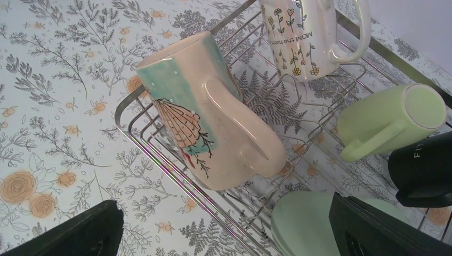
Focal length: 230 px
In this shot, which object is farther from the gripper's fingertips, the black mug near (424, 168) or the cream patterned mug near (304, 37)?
black mug
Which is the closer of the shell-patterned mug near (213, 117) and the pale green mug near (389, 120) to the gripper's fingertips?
shell-patterned mug
